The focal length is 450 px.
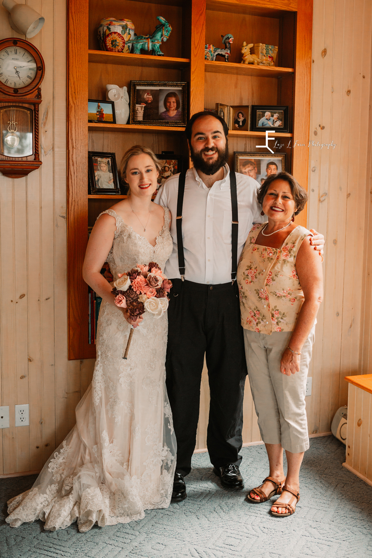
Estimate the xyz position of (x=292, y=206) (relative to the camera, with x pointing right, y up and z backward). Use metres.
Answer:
(0.49, 0.33, -2.08)

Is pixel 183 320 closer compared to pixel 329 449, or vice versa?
pixel 183 320

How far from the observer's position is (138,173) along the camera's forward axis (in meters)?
2.08

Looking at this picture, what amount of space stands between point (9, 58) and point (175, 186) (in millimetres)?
989

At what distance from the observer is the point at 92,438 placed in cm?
215

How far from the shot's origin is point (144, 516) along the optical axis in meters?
2.06

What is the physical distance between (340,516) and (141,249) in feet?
5.08

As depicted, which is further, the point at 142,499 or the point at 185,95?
the point at 185,95

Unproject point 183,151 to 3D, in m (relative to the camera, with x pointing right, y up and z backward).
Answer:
(-0.01, 0.76, -2.70)

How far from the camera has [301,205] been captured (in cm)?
213

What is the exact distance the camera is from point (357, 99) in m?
2.85

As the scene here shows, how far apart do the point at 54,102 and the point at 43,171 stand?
355 mm

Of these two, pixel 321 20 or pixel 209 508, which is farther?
pixel 321 20

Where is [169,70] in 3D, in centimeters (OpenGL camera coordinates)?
(-10, 124, -270)

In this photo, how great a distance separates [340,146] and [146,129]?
1.23 meters

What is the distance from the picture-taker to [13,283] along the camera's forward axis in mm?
2350

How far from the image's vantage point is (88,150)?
2.49m

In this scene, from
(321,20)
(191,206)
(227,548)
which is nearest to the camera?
(227,548)

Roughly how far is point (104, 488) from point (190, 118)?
187 centimetres

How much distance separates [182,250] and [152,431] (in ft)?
2.86

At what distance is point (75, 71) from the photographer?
229 centimetres

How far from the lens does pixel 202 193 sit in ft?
7.36

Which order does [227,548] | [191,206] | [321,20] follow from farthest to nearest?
[321,20], [191,206], [227,548]
